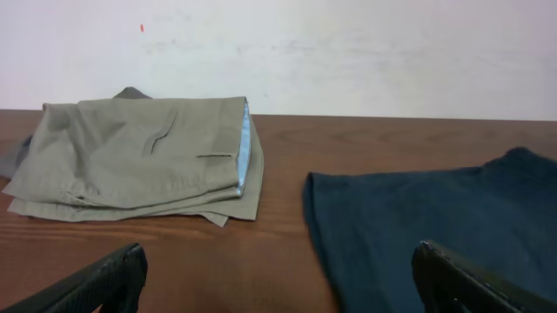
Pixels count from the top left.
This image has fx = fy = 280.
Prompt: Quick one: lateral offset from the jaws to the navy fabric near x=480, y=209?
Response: Something like 256mm right.

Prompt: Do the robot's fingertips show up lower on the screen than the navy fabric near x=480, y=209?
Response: Yes.

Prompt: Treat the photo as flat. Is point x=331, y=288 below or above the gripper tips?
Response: Point x=331, y=288 appears below the gripper tips in the photo.

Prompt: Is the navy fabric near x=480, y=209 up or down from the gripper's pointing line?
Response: It's down.

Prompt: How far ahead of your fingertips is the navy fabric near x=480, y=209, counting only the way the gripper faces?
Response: Around 222mm forward.

